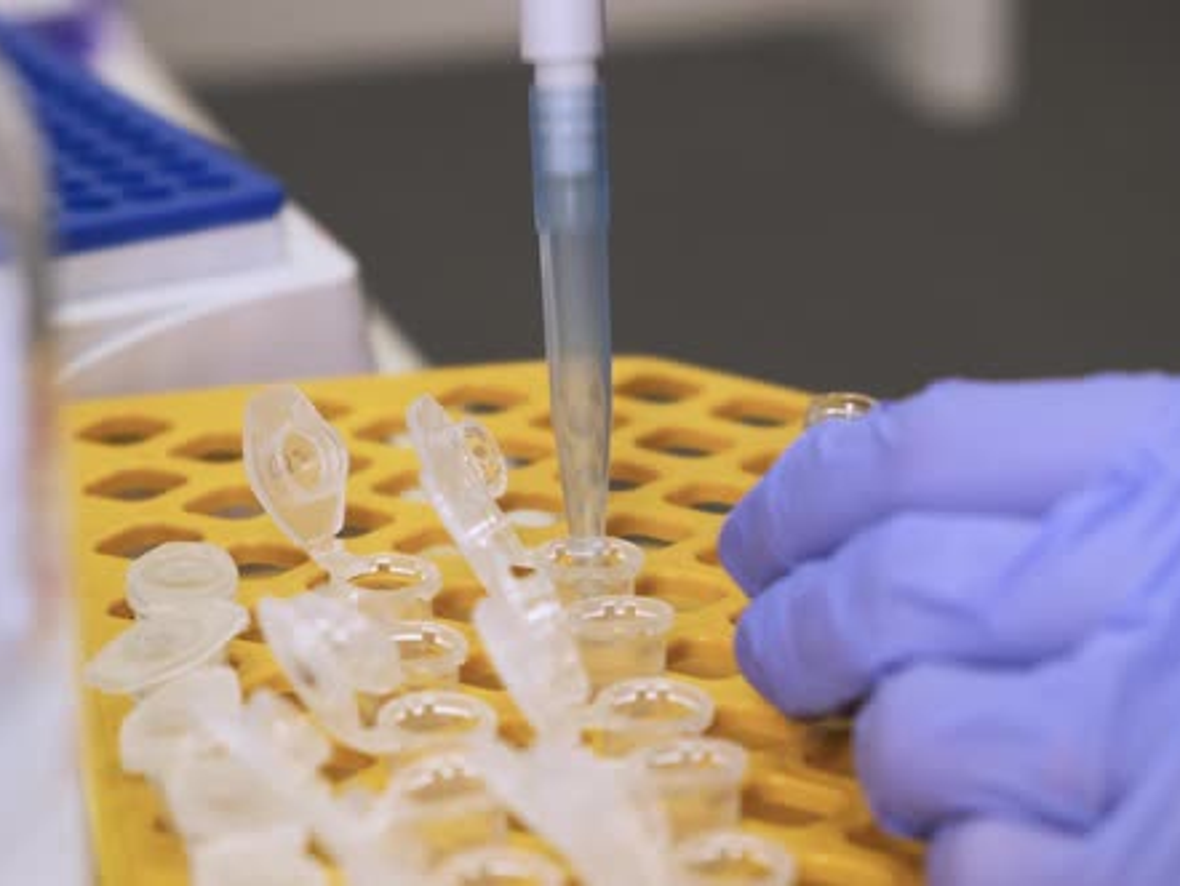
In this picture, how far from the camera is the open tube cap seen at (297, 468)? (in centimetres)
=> 29.4 cm.
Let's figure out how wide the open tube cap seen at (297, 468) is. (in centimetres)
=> 1.1 cm.
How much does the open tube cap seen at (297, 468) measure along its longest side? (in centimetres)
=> 1.9 cm.
